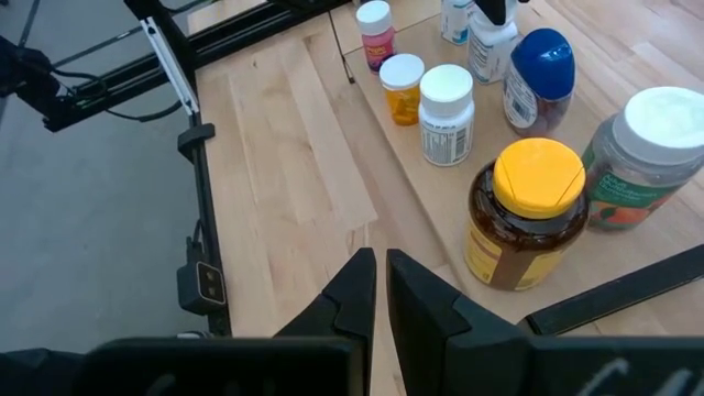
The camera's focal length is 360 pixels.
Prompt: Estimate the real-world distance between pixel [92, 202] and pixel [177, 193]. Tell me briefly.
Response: Roughly 0.49 m in a straight line.

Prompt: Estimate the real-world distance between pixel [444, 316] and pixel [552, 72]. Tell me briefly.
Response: Roughly 0.30 m in a straight line.

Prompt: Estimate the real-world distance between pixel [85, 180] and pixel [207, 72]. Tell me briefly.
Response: Roughly 1.70 m in a straight line.

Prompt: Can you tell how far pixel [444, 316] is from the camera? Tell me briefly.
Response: Somewhere near 0.07 m.

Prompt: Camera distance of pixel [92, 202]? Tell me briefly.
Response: That's 1.78 m.

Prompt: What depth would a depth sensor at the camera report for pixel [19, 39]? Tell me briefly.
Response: Somewhere near 2.88 m.

